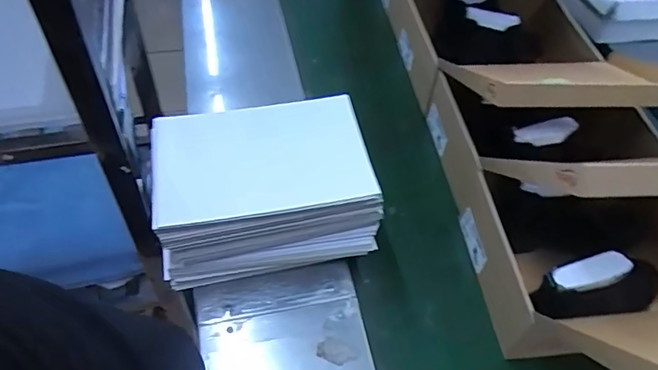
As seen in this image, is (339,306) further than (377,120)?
No

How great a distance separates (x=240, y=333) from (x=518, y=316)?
401mm

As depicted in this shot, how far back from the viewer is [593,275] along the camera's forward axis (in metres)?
0.64

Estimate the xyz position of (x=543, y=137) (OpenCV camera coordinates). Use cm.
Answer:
(34.1, -7.6, 80.6)

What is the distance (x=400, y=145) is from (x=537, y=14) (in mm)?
458

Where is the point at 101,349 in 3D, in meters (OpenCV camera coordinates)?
(-0.132, 0.095, 0.293)

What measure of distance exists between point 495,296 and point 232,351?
39.4 centimetres

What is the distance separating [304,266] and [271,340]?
0.402 ft

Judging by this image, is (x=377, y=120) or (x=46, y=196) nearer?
(x=46, y=196)

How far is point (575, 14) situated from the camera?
1149 mm

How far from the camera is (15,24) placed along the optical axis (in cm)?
61.7

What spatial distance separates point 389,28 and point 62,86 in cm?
71.8

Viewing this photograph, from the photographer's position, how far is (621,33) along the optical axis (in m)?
1.19

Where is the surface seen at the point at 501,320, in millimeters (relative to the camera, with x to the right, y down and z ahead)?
(256, 201, 753)

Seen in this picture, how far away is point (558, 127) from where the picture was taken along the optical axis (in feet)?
2.66

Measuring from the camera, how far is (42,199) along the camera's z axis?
0.91 meters

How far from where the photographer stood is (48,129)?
65.1cm

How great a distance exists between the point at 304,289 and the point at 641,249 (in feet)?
1.86

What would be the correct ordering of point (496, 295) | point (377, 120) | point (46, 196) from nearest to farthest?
1. point (496, 295)
2. point (46, 196)
3. point (377, 120)

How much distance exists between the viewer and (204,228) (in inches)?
25.72

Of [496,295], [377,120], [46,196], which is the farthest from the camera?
[377,120]

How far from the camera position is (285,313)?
2.398 ft

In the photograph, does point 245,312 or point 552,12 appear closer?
point 245,312
